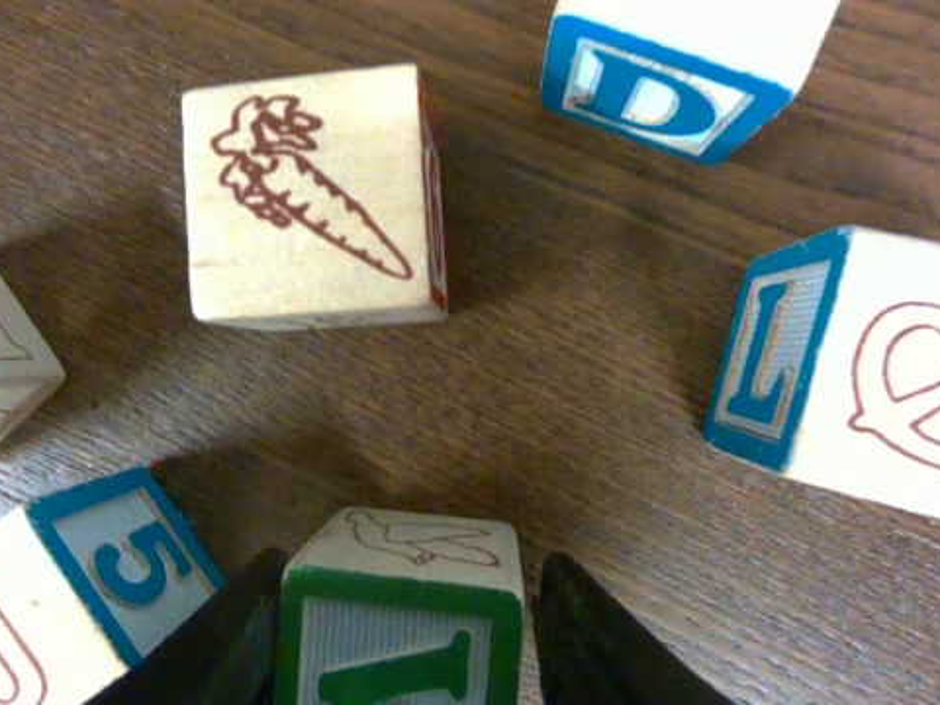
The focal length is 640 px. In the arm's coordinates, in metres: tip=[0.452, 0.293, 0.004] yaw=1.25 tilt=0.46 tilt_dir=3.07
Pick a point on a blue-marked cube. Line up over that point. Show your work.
Blue-marked cube: pixel (680, 71)
Where the gripper would land: (410, 583)
Gap right in the picture ≈ 0.036 m
Gap up in the picture ≈ 0.071 m
Picture right, in the arm's axes = (cos(yaw), sin(yaw)) = (cos(1.25), sin(1.25)) = (0.315, 0.949)
Picture up, in the arm's axes = (-sin(yaw), cos(yaw)) = (-0.949, 0.315)
Move = gap right · picture right + gap up · picture up = 0.036 · (0.315, 0.949) + 0.071 · (-0.949, 0.315) = (-0.056, 0.057) m
New position = tip + move = (0.452, 0.293) + (-0.056, 0.057) = (0.396, 0.350) m
Distance to move = √((-0.056)² + 0.057²) = 0.080 m
Lined up to begin with (within 0.02 m)? 0.080 ≥ 0.02, so no
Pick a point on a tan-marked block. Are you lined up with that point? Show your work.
Tan-marked block: pixel (314, 214)
Where the gripper would land: (410, 583)
Gap right in the picture ≈ -0.011 m
Gap up in the picture ≈ 0.051 m
Picture right, in the arm's axes = (cos(yaw), sin(yaw)) = (cos(1.25), sin(1.25)) = (0.315, 0.949)
Picture up, in the arm's axes = (-sin(yaw), cos(yaw)) = (-0.949, 0.315)
Move = gap right · picture right + gap up · picture up = -0.011 · (0.315, 0.949) + 0.051 · (-0.949, 0.315) = (-0.052, 0.006) m
New position = tip + move = (0.452, 0.293) + (-0.052, 0.006) = (0.400, 0.299) m
Distance to move = √((-0.052)² + 0.006²) = 0.052 m
Lined up (within 0.02 m)? 0.052 ≥ 0.02, so no
